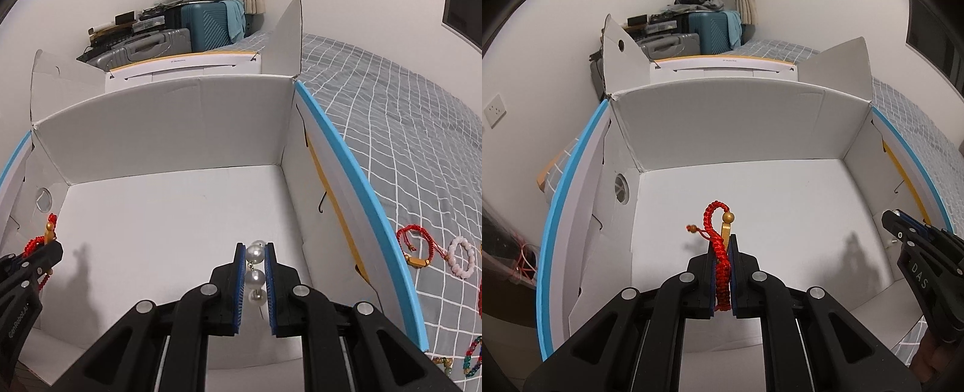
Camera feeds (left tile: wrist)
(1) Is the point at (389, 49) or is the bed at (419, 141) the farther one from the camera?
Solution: My answer is the point at (389, 49).
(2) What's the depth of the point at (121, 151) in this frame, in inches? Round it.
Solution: 9 inches.
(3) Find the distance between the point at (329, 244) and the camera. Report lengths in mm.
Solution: Somewhere near 136 millimetres.
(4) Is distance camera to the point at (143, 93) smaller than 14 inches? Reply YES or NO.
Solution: YES.
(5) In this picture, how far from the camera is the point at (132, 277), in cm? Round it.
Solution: About 17 centimetres from the camera.
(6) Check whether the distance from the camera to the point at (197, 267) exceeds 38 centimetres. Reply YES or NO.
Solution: NO.
